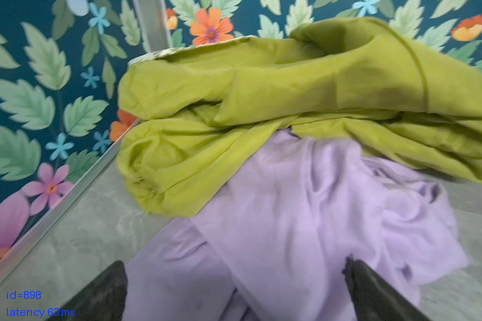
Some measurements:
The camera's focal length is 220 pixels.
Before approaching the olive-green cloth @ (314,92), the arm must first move 5.5 centimeters right and 4.8 centimeters up.
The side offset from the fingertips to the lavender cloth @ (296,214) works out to 4.0 centimeters right.
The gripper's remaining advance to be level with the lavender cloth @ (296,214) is 5.7 centimeters.
